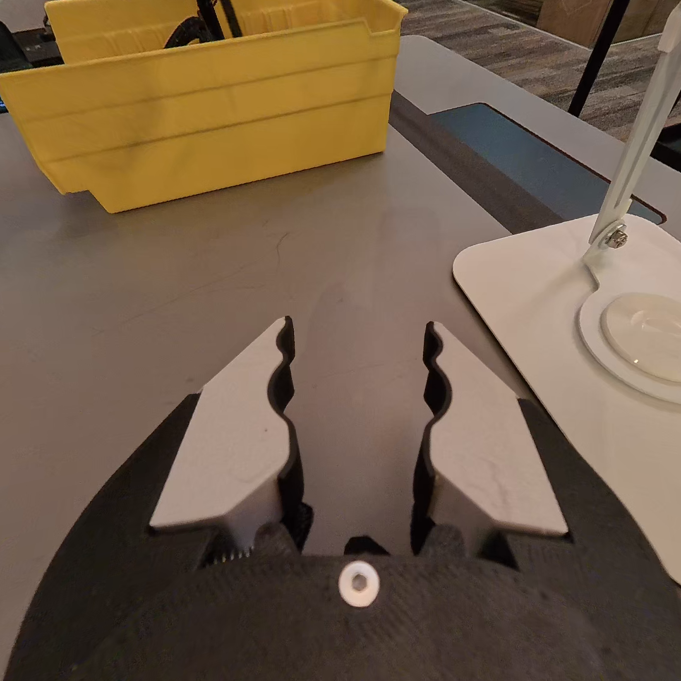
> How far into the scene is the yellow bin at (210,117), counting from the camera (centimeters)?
approx. 27.5 cm
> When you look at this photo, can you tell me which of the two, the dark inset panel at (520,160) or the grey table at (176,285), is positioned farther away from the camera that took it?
the dark inset panel
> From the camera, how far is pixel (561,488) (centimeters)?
approx. 6.4 cm
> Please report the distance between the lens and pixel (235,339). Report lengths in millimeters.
approx. 222 mm
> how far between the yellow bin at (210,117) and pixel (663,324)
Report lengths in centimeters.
approx. 34.3 cm
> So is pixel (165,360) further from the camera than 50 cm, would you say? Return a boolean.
false
